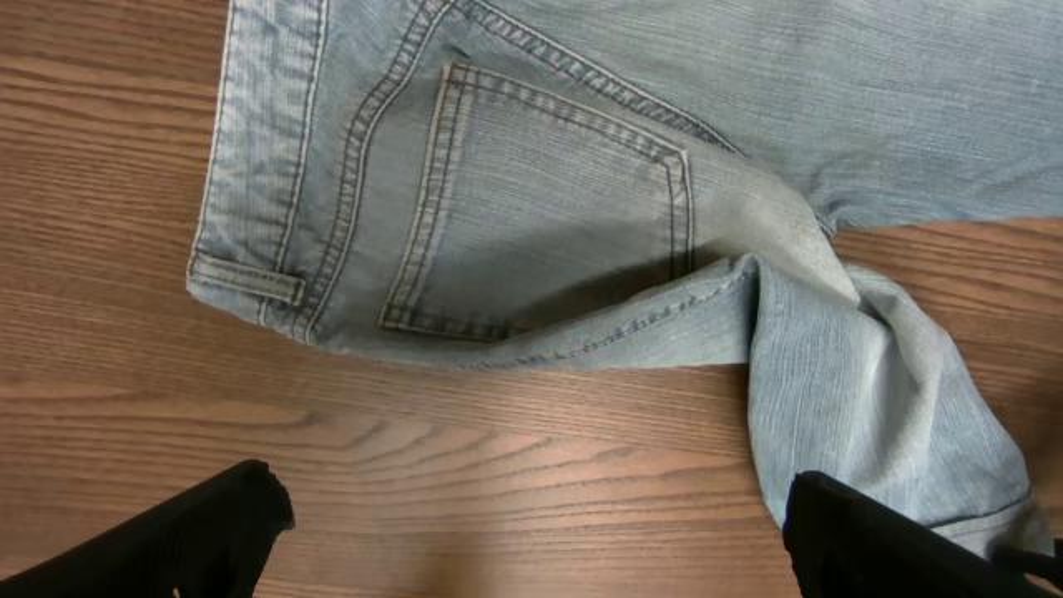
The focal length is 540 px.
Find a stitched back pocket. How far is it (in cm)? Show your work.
Location: (555, 218)
Edge pixels: (420, 195), (689, 263)
Size in pixels = √((689 − 420)² + (263 − 195)²) = 277 px
True size ≈ 14.0 cm
Depth = focal length × true size / size in pixels = 540 × 14.0 / 277 = 27.3 cm
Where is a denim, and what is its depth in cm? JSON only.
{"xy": [537, 183], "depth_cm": 26.5}
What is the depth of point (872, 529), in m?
0.073
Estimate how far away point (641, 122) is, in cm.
25.9
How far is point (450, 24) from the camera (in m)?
0.243
